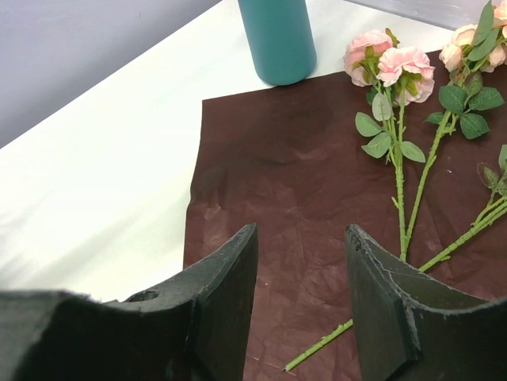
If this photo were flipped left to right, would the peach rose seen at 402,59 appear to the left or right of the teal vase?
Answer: left
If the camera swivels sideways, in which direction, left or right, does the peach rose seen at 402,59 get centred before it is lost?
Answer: right
